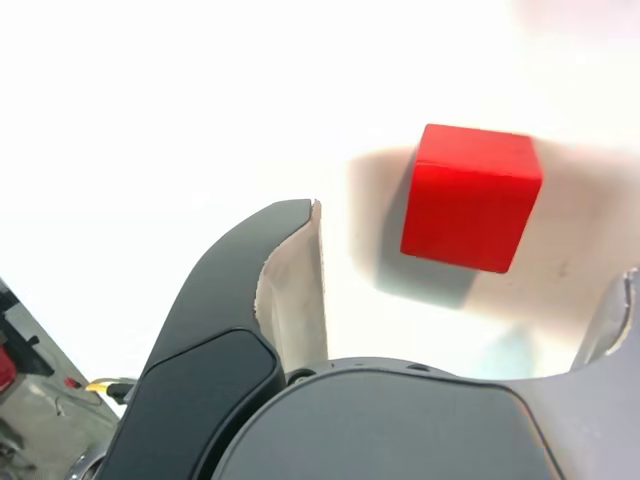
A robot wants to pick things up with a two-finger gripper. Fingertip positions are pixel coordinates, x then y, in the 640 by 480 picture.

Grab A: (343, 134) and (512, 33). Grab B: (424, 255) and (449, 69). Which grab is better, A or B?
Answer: B

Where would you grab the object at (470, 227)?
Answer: [[389, 168], [548, 192]]

